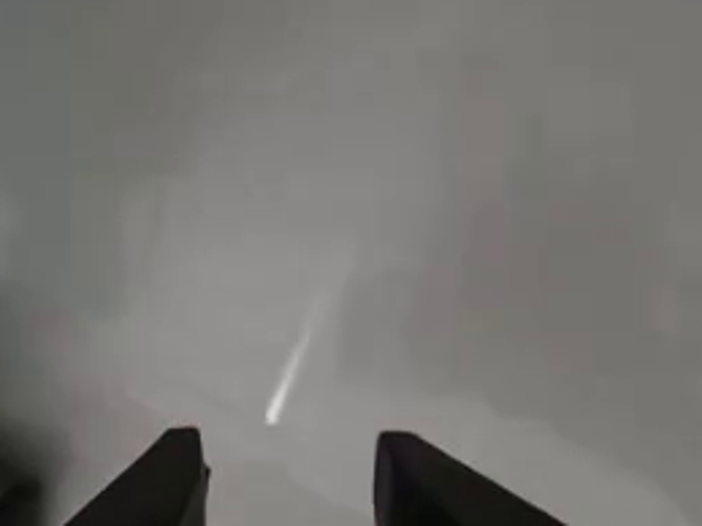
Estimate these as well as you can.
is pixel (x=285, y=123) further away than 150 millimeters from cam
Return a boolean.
true
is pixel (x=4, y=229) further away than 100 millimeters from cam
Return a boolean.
true
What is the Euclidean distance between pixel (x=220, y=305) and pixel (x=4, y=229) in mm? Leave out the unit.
70
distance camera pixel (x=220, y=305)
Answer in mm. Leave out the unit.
233
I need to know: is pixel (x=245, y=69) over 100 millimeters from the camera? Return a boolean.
true
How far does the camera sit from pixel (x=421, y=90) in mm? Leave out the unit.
221
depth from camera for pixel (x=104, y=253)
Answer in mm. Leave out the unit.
238
